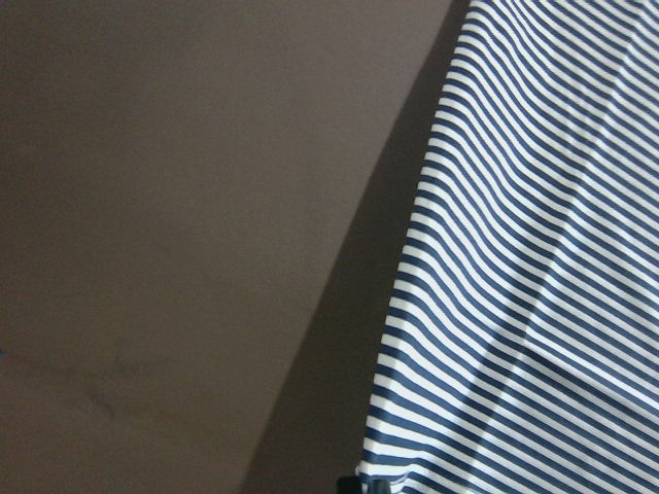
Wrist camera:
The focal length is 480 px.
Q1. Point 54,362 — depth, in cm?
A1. Approximately 17.9 centimetres.

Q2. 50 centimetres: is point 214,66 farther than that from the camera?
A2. No.

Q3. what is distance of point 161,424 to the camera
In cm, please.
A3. Approximately 18.2 centimetres.

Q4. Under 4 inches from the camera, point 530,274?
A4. No.

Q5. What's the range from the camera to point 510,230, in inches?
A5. Approximately 8.4 inches.

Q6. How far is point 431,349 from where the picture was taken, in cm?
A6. Approximately 18.3 centimetres.

